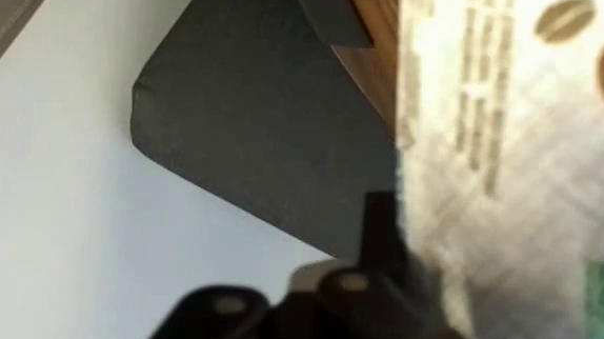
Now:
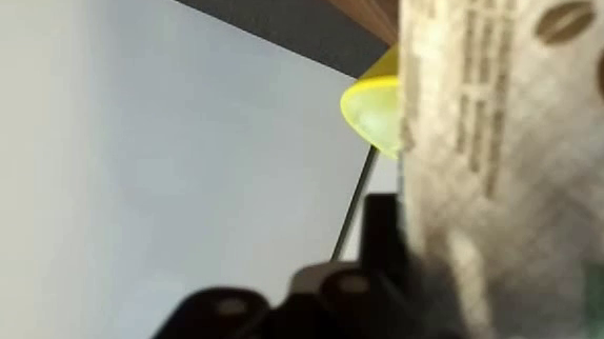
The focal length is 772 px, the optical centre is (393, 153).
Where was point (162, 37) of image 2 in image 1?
[173, 217]
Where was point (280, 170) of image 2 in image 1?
out of view
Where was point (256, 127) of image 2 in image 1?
hidden
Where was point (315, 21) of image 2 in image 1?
[327, 210]
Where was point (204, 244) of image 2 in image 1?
out of view
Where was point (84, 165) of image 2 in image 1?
out of view
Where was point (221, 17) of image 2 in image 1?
[234, 201]
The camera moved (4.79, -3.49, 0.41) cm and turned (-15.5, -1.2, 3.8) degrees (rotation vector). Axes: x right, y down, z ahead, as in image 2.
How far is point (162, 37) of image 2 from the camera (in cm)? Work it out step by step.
Same point in image 1: (173, 217)
Lens distortion: small
Without the rotation = (173, 217) rotated by (15.5, 1.2, -3.8) degrees = (186, 21)
Disparity in x = 186 - 162 = 24 px
Pixels from centre = 186 - 393 = -207 px
Depth = (focal length * move right - pixels from centre * move ahead) / disparity = (772 * 4.79 - (-207) * 0.41) / 24 = (3697.88 - (-84.87)) / 24 = 3782.75 / 24 = 157.6 cm
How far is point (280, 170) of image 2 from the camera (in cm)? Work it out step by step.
Same point in image 1: out of view, so can't triangulate
Estimated depth ~ 162.6 cm
